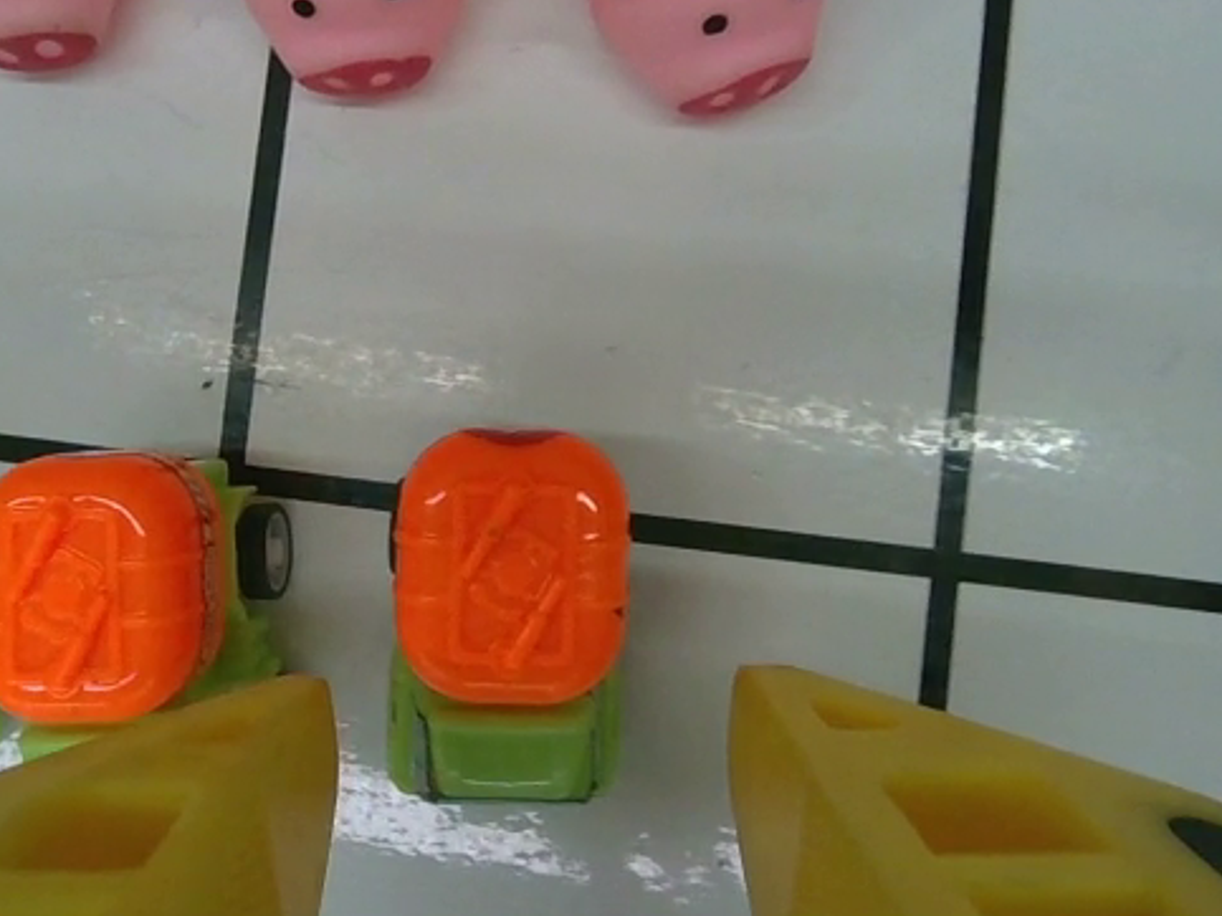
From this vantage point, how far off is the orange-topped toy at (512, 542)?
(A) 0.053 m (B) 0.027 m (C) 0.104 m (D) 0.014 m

(C) 0.104 m

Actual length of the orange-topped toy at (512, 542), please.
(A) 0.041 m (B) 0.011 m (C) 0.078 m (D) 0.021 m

(A) 0.041 m

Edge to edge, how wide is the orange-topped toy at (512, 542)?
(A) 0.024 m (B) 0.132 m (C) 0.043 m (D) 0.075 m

(A) 0.024 m

